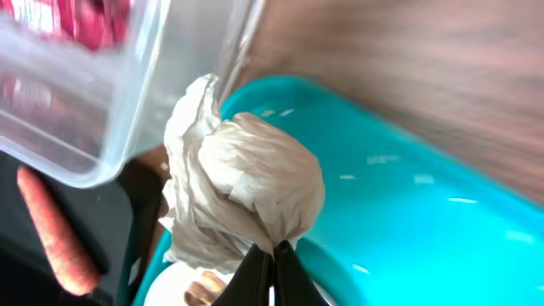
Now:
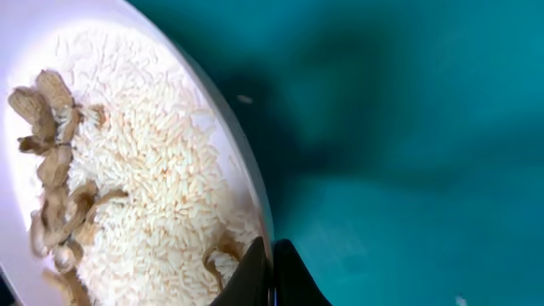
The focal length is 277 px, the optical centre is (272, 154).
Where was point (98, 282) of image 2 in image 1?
out of view
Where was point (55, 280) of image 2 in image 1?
out of view
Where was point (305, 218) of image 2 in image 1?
out of view
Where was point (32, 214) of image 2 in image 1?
[183, 294]
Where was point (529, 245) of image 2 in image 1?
out of view
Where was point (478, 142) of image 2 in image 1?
out of view
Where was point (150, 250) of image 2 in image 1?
out of view
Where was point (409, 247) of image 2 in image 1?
out of view
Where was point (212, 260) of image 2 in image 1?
out of view
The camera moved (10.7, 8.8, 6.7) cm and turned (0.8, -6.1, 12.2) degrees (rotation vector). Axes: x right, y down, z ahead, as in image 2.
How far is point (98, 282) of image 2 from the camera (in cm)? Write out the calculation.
In image 1: out of view, so can't triangulate
Depth by eye ≈ 13.8 cm
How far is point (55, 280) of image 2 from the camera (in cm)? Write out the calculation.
In image 1: out of view, so can't triangulate
Depth by eye ≈ 15.0 cm
